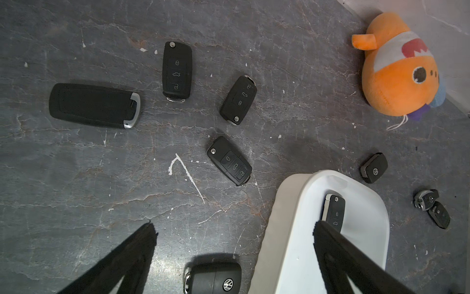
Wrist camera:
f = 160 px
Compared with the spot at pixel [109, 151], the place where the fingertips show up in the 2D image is lower.
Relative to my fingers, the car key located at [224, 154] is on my left.
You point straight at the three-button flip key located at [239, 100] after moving 6 millimetres right and 33 millimetres up.
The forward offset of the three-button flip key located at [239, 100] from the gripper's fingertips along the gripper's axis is 158 millimetres.
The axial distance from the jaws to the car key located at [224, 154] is 117 millimetres.
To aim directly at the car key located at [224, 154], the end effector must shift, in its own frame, down.
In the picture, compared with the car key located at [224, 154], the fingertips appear lower.
